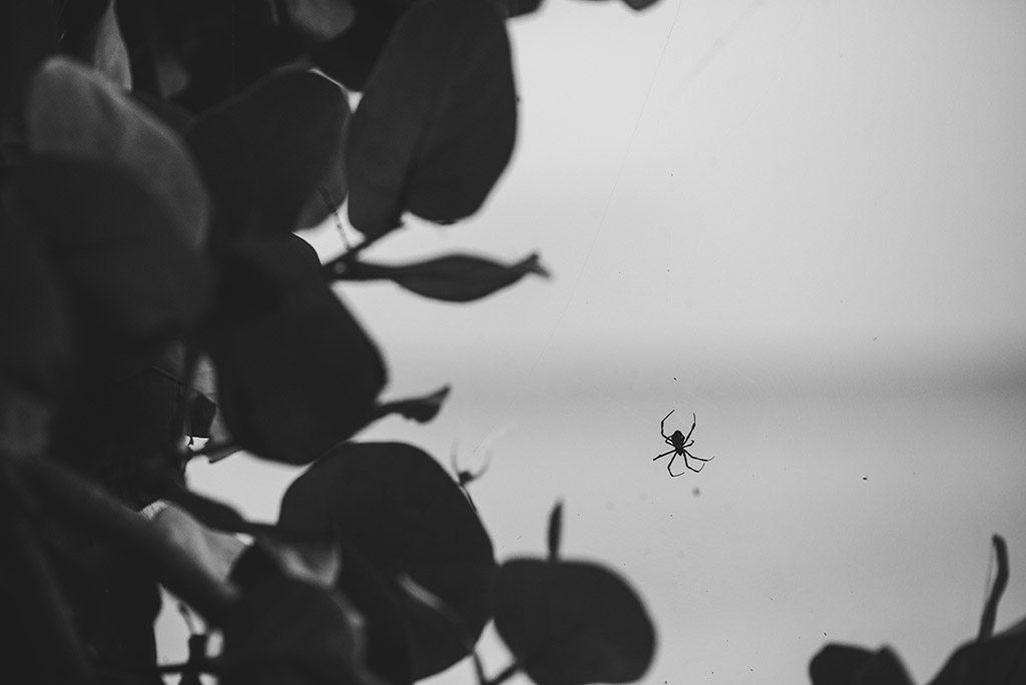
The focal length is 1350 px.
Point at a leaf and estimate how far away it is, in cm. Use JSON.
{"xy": [404, 537], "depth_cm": 98.2}
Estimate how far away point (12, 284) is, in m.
0.700
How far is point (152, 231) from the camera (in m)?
0.719
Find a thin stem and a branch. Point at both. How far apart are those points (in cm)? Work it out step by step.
Thin stem: pixel (995, 589), depth ≈ 90.6 cm
Branch: pixel (127, 534), depth ≈ 78.9 cm
Offset in the image plane ≈ 55.1 cm
Depth offset = 90.6 - 78.9 = 11.7 cm
Straight-line distance = sqrt(offset in the image plane^2 + depth offset^2) = sqrt(55.1^2 + 11.7^2) = 56.3 cm
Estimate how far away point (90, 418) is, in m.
1.060
